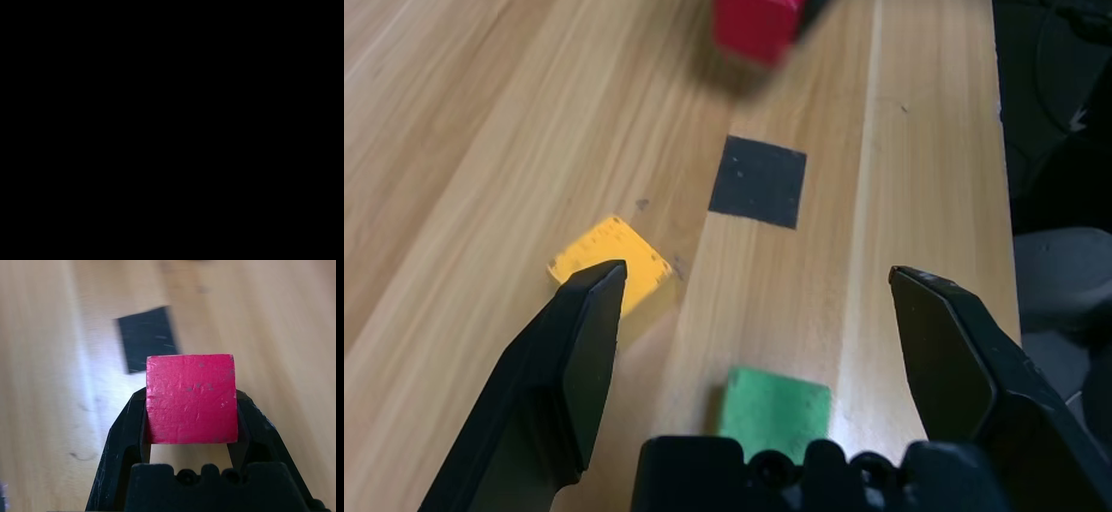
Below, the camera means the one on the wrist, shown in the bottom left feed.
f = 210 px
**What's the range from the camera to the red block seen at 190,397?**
about 9.2 cm

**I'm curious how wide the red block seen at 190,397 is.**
about 4.0 cm

